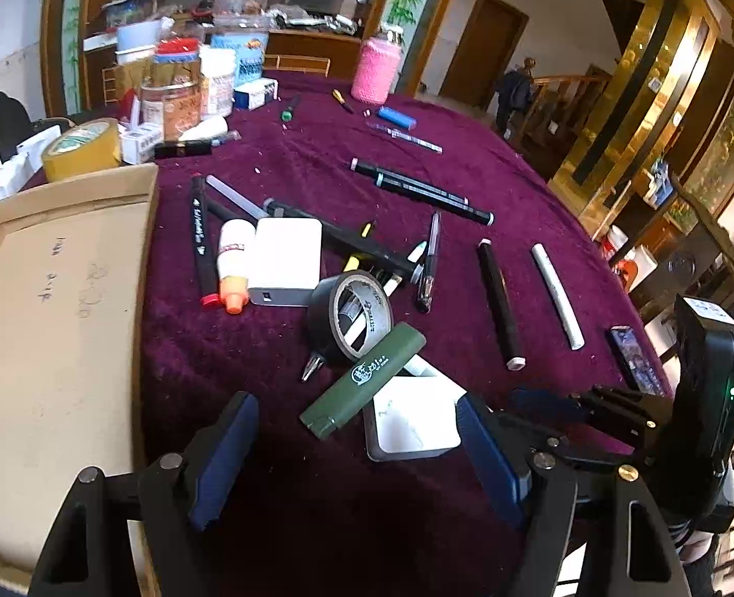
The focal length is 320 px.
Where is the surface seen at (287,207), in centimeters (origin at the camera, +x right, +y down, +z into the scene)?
(-6.6, -7.7, 25.3)

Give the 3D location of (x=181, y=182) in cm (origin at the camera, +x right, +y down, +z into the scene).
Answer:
(-18.9, -12.0, 26.8)

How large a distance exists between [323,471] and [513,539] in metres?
0.13

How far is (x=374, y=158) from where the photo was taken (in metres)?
0.39

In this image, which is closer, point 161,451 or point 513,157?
point 161,451

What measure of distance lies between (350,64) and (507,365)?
128.5 cm

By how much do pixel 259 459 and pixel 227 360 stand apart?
0.205 ft

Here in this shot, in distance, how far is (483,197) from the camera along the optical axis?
1.355ft

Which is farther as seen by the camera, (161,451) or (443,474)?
(443,474)

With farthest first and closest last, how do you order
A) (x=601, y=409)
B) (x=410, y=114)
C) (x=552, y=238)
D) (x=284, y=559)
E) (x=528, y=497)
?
(x=410, y=114)
(x=552, y=238)
(x=601, y=409)
(x=284, y=559)
(x=528, y=497)

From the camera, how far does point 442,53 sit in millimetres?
3522

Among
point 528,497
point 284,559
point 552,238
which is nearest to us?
point 528,497

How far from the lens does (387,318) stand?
0.670ft

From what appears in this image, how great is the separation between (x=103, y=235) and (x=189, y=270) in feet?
0.30

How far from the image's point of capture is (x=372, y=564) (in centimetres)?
12.1

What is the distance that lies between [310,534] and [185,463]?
0.10 m

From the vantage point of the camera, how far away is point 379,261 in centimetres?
23.8

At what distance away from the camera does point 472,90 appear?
395.8cm

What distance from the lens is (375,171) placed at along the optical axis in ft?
1.13

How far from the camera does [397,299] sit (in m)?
0.24

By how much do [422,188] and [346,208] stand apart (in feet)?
0.33

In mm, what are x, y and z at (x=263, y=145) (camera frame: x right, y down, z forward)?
(-128, -192, 349)
